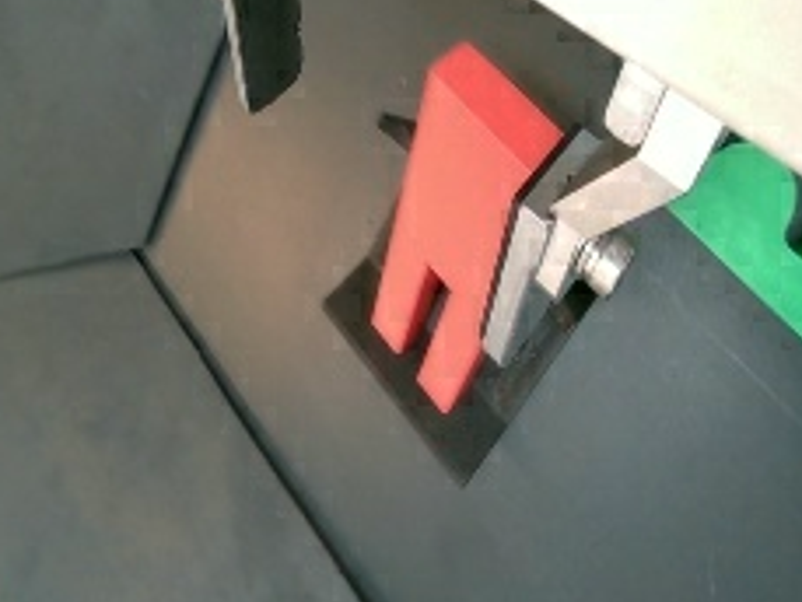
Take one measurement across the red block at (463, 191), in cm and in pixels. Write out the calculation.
True size ≈ 14.6 cm
Opposite edges: (410, 343), (503, 80)
Size in the image = √((503 − 410)² + (343 − 80)²) = 279 px
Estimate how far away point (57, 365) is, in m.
0.445
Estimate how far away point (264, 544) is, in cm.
39.8
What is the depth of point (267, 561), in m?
0.394
